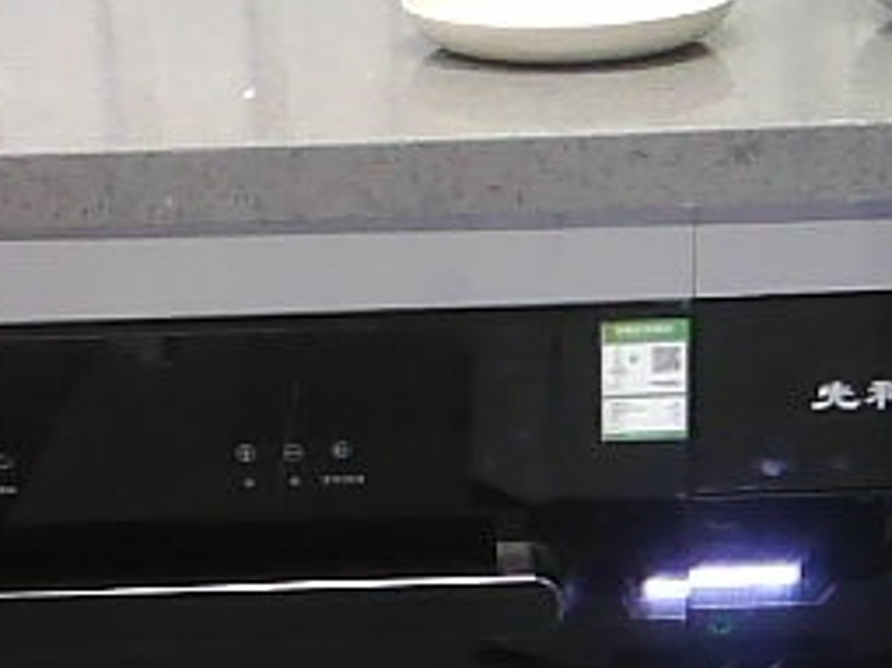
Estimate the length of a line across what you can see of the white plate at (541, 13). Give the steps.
Actual span ~ 17.6 cm
Opposite edges: (407, 13), (725, 13)
Span in the image = 725 - 407 = 318 px
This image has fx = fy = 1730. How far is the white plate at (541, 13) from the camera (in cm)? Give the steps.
Depth = focal length * actual span / span in the image = 1730 * 17.6 / 318 = 95.7 cm
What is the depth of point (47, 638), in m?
0.906
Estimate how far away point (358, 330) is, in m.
0.864
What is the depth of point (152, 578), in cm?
90.7
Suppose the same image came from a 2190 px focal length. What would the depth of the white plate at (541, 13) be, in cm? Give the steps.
Depth = focal length * actual span / span in the image = 2190 * 17.6 / 318 = 121.2 cm
